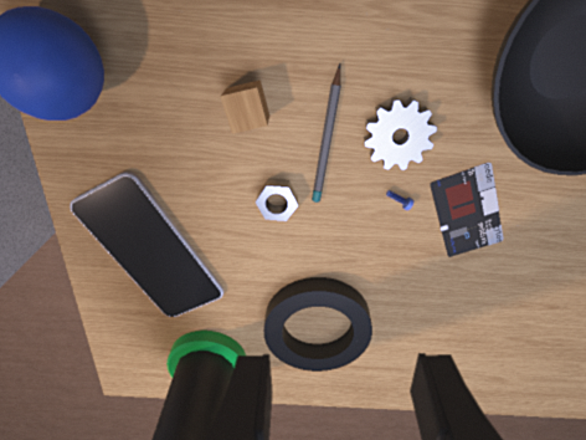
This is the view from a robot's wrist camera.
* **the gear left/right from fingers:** right: 61 mm
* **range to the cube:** 309 mm
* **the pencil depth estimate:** 341 mm
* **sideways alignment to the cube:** left: 53 mm
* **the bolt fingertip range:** 282 mm
